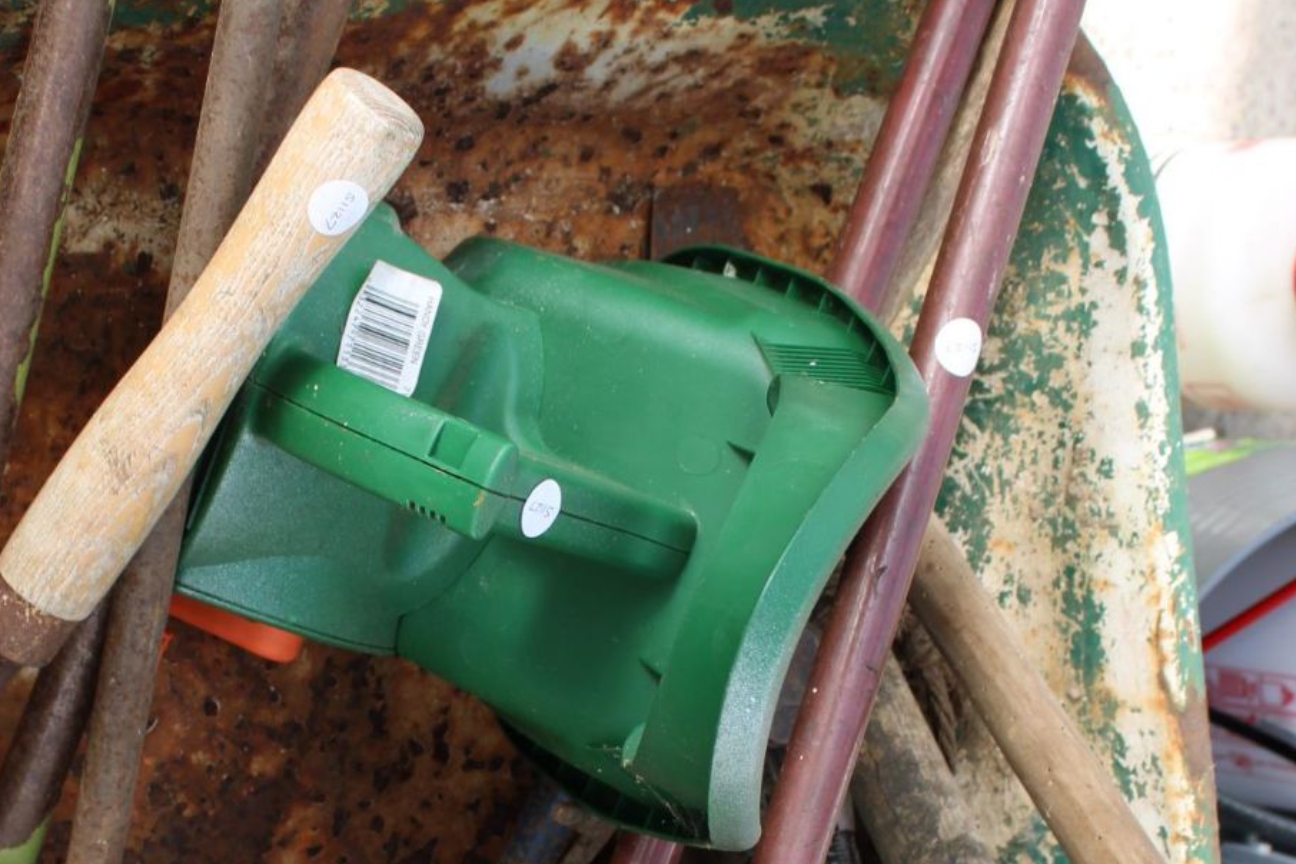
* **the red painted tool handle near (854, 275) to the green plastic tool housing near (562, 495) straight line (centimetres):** 18.3
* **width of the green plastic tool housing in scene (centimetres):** 16.2
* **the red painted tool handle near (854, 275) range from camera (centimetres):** 103.4
